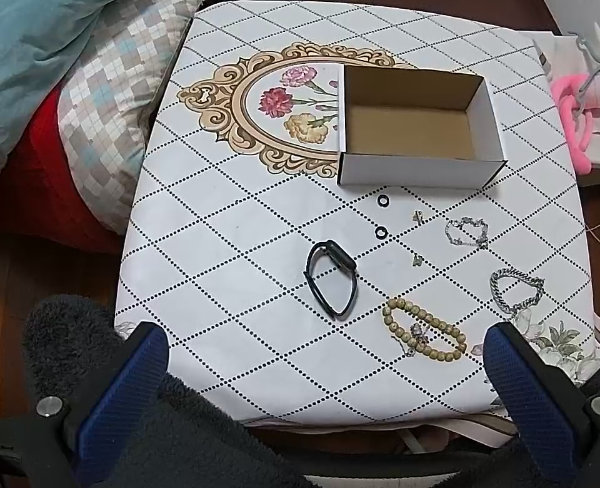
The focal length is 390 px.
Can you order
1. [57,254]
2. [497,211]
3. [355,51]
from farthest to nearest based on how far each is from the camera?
[57,254], [355,51], [497,211]

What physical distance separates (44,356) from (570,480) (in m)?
0.44

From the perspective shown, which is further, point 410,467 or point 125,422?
point 410,467

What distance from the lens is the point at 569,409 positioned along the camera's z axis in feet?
0.21

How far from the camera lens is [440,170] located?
1.266 feet

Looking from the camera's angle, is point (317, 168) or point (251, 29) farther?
point (251, 29)

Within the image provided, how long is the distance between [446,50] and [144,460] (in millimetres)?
639

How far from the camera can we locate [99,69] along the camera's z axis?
44.9cm

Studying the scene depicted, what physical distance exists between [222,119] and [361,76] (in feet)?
0.60

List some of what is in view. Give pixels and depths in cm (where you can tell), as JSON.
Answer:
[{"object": "thin silver bracelet", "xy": [467, 231]}, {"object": "black watch band", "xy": [331, 279]}, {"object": "heavy silver chain bracelet", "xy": [514, 288]}, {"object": "table", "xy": [257, 288], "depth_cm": 40.1}, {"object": "wooden bead bracelet", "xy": [423, 330]}]

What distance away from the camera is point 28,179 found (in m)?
0.48

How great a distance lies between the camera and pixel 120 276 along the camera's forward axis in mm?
407

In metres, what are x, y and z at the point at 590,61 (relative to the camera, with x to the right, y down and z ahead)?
(0.797, -0.486, 0.738)

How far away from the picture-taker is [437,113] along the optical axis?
45.5 centimetres

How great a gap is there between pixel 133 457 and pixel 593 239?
1.13 metres

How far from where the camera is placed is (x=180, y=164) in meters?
0.45

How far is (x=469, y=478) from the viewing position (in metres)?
0.33

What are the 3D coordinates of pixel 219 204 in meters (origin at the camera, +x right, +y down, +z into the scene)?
(-0.092, -0.044, 0.429)
